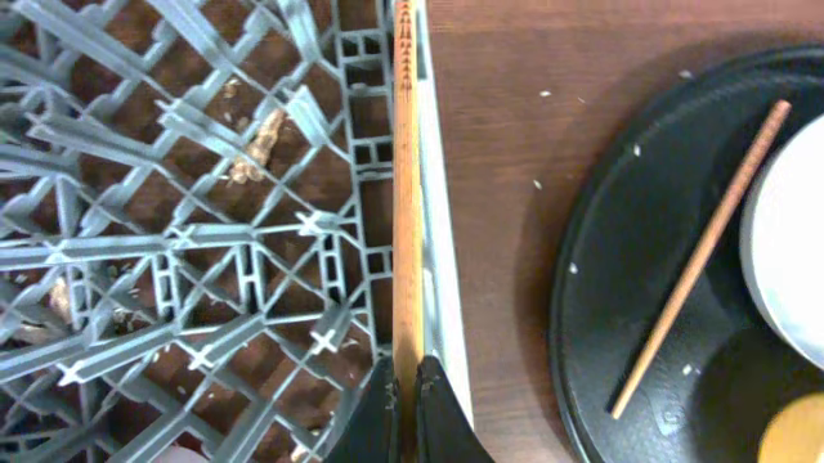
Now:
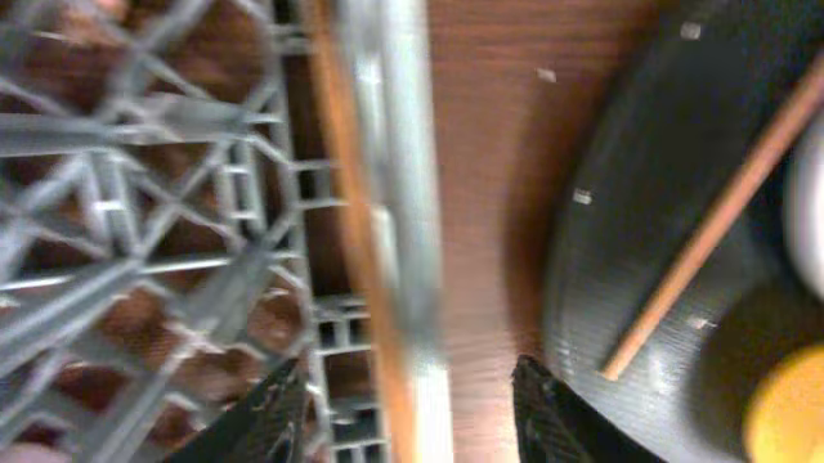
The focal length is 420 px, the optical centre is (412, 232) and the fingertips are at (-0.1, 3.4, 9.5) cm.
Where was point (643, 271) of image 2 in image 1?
[634, 325]
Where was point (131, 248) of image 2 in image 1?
[259, 307]
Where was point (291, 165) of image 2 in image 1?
[363, 250]
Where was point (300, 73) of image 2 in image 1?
[370, 192]
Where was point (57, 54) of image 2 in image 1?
[223, 187]
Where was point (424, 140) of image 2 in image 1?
[451, 231]
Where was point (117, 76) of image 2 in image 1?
[261, 198]
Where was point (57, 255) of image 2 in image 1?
[210, 313]
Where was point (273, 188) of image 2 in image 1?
[351, 266]
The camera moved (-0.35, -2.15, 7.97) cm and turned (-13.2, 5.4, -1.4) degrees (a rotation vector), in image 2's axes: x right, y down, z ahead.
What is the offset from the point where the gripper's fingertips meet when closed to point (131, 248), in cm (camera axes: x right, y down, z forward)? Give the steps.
In image 1: (259, 307)
Lens distortion: small
With the camera's turn undone = (259, 307) rotated by (13.2, -5.4, 1.4) degrees = (214, 206)
Shift in x = 214 - 131 = 83 px
Pixels from centre = 214 - 412 = -198 px
Depth = (focal length · move right - pixels from centre · move ahead) / shift = (420 · (-0.35) - (-198) · 7.97) / 83 = (-147 - (-1578.06)) / 83 = 1431.06 / 83 = 17.2 cm
Right of the camera ≈ -11.7 cm
Down from the camera ≈ 0.7 cm
Offset = (right, down, depth) - fingertips = (-11.7, 0.7, 17.2) - (-0.1, 3.4, 9.5) = (-11.6, -2.7, 7.7) cm
Is that point where the fingertips would close? no
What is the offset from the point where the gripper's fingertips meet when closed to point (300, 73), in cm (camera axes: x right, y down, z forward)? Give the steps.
In image 1: (370, 192)
Lens distortion: small, but the parallax is too slight for a reliable depth
Estimated depth ≈ 17.1 cm
Right of the camera = (x - centre x) · depth / focal length = (300 - 412) · 17.1 / 420 = -4.6 cm
Down from the camera = (y - centre y) · depth / focal length = (73 - 232) · 17.1 / 420 = -6.5 cm
Offset = (right, down, depth) - fingertips = (-4.6, -6.5, 17.1) - (-0.1, 3.4, 9.5) = (-4.5, -9.9, 7.6) cm
Is that point where the fingertips would close? no
